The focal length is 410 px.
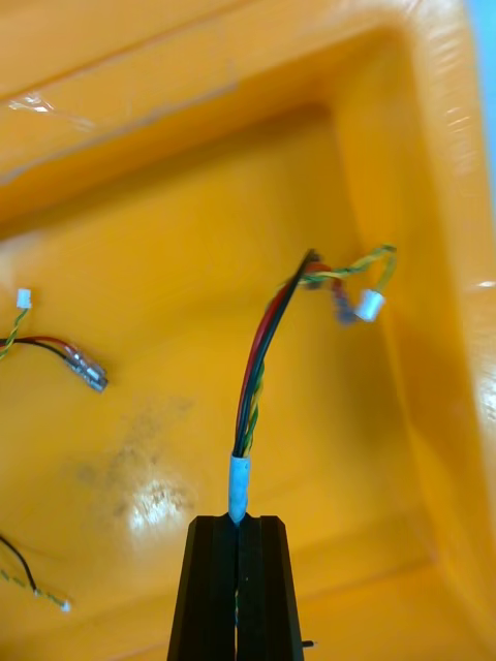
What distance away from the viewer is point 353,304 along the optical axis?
7.62 inches

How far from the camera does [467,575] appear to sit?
221 millimetres

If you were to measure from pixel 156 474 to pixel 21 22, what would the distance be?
0.19 meters

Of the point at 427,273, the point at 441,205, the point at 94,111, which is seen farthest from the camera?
the point at 427,273

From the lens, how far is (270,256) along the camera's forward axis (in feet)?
0.60

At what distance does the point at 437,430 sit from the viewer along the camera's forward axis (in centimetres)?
18.4

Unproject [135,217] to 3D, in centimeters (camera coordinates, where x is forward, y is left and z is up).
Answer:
(17.4, 4.4, 4.8)

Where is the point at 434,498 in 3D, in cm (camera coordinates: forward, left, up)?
(22.9, -11.1, -9.5)

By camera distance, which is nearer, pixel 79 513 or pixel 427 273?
pixel 427 273

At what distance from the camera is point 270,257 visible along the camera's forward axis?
0.18 metres

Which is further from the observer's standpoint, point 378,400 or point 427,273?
point 378,400

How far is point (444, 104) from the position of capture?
4.46 inches

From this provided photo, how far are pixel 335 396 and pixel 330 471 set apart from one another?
47 millimetres

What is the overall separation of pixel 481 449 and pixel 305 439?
0.290 feet

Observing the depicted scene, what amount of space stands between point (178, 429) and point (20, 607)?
6.17 inches

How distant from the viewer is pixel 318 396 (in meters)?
0.21

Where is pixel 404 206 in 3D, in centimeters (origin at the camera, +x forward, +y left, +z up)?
(14.3, -5.8, 4.4)

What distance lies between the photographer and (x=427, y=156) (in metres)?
0.12

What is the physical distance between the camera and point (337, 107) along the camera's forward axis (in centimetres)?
16.5

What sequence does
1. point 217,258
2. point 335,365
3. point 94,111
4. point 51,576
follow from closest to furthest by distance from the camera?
point 94,111 < point 217,258 < point 335,365 < point 51,576

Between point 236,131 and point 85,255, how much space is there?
0.271 ft

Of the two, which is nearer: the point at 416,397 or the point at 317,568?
the point at 416,397

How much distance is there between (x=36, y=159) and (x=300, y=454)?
182 mm
